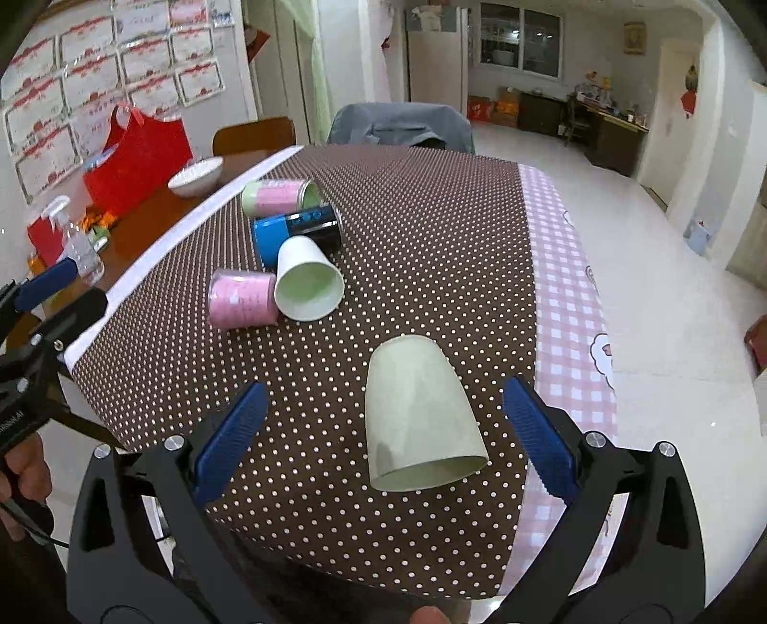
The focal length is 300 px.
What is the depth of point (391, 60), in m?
2.31
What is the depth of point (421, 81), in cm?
292.6
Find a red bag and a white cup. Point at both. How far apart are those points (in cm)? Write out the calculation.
Red bag: pixel (153, 150), depth ≈ 68.3 cm
White cup: pixel (310, 284), depth ≈ 30.9 cm
Difference in the image plane ≈ 85.7 cm
Depth difference = 68.3 − 30.9 = 37.4 cm
Total distance = √(difference in the image plane² + depth difference²) = √(85.7² + 37.4²) = 93.5 cm
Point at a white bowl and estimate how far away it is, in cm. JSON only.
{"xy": [198, 178], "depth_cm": 58.3}
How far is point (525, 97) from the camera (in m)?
3.19
